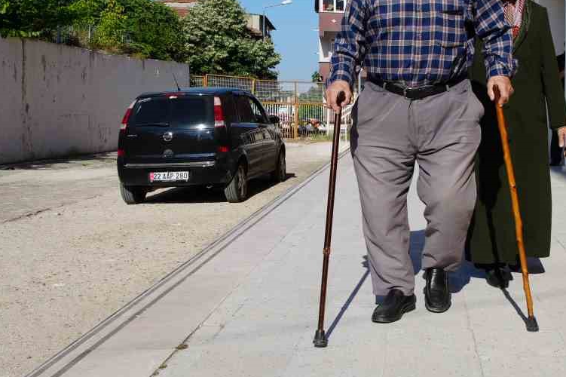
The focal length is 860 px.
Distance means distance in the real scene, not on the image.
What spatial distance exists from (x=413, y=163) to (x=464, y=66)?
0.58 m

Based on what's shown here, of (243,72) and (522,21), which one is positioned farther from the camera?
(243,72)

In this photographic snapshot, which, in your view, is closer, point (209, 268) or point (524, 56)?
point (524, 56)

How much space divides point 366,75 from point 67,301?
2.77 metres

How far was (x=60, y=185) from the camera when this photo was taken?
14.8 m

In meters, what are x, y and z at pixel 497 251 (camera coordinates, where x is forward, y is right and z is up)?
(5.09, 1.29, -0.38)

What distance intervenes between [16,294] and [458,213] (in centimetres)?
337

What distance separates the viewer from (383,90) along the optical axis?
444 centimetres

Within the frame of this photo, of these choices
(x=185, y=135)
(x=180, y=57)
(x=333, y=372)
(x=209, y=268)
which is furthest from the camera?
(x=180, y=57)

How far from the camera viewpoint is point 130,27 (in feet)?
200

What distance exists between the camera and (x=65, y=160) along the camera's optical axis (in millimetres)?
21659

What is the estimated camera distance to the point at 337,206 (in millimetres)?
9385

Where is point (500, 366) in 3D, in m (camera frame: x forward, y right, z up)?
(3.74, 0.96, -0.78)

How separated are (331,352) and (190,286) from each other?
1863 millimetres

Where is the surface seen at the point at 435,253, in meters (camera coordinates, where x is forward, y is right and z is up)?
(4.57, 0.82, -0.35)

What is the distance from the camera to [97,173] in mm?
17353

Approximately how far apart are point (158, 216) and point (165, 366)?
6612 millimetres

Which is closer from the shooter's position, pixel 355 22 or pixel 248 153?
pixel 355 22

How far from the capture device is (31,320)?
5.53 m

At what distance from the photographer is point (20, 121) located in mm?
20490

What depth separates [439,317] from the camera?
461 cm

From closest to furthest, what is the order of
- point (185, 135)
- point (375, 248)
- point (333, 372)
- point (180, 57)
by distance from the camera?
point (333, 372), point (375, 248), point (185, 135), point (180, 57)

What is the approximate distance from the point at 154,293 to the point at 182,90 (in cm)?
701
